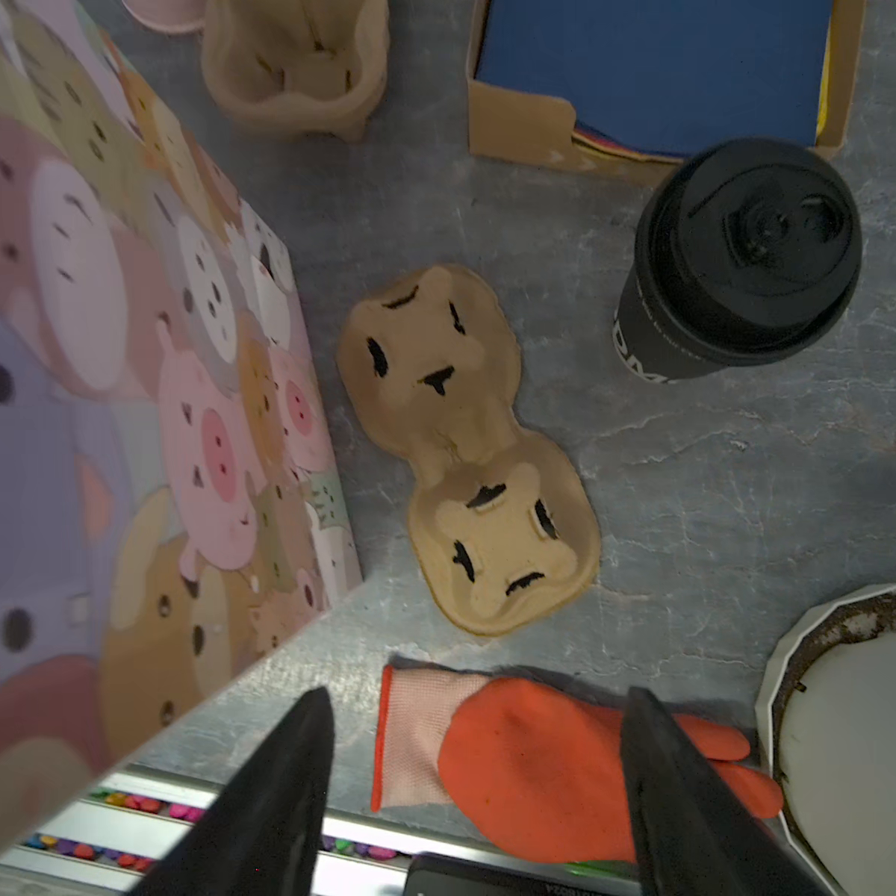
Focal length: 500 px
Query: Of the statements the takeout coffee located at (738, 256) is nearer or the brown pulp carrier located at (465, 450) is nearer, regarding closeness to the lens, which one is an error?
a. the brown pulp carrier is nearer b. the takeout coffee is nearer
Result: a
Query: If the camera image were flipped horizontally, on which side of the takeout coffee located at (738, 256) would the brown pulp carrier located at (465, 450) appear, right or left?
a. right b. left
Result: a
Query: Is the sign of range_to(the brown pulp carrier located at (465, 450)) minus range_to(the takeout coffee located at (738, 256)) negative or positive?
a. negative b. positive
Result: b
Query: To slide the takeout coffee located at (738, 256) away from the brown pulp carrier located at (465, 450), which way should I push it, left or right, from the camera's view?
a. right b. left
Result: a
